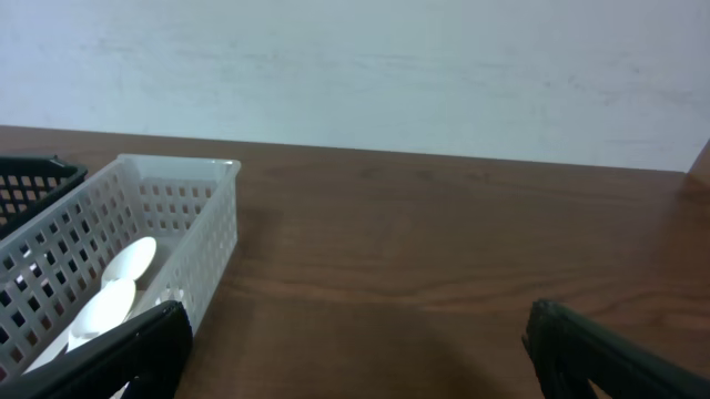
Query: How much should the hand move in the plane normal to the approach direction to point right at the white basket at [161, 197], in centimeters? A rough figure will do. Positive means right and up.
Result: [-19, -8]
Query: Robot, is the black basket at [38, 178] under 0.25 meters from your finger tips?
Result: no
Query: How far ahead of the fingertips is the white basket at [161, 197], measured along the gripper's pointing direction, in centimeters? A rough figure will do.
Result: 25
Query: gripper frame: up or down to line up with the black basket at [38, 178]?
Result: down
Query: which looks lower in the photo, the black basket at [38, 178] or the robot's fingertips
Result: the robot's fingertips
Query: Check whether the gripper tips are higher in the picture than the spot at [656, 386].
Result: yes
